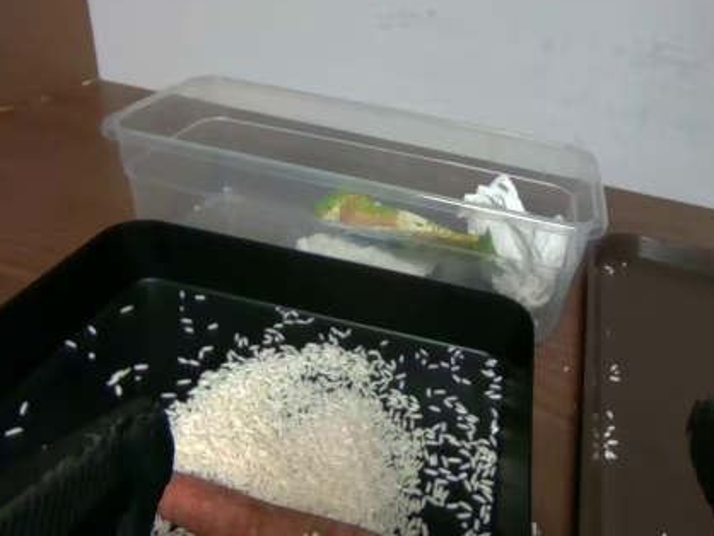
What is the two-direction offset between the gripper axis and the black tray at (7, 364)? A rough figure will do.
Go 21 cm left and 11 cm down.
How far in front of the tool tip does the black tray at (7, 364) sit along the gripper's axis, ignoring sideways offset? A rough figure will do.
About 15 cm along the axis.
